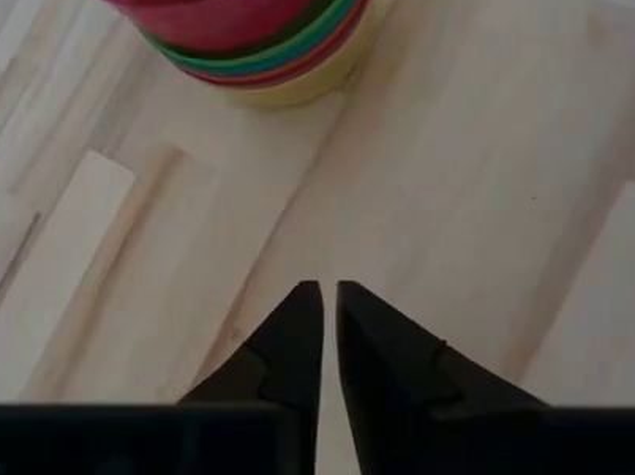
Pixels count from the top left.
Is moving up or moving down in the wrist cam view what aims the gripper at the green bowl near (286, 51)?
Direction: up.
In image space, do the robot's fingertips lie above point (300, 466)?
Yes.
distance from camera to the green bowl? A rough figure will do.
Estimated at 229 millimetres.
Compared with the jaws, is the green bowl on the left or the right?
I'm going with left.
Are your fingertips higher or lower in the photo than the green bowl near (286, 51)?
In the photo, the fingertips appear lower than the green bowl near (286, 51).
